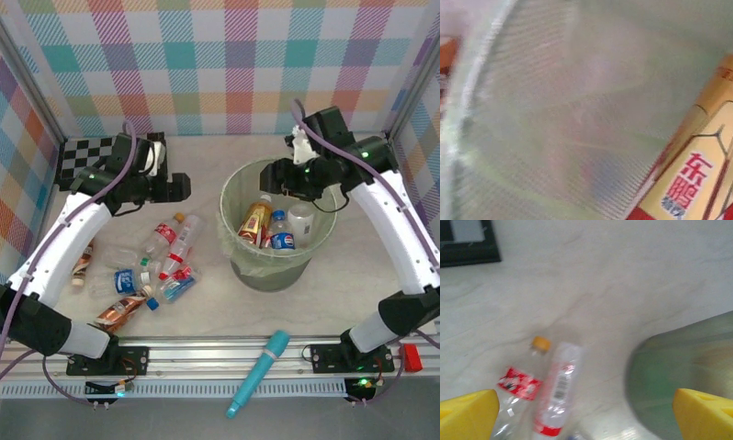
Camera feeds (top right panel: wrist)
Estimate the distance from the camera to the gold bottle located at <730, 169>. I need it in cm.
approximately 19.6 cm
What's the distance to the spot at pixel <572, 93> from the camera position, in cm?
approximately 18.2 cm
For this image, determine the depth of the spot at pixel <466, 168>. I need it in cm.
approximately 16.9 cm
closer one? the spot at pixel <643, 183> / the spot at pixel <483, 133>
the spot at pixel <483, 133>
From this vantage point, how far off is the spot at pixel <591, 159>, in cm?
approximately 22.4 cm
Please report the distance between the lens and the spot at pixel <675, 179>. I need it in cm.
approximately 21.4 cm
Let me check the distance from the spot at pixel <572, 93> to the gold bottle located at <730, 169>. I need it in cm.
approximately 8.9 cm
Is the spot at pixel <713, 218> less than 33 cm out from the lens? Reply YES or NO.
YES
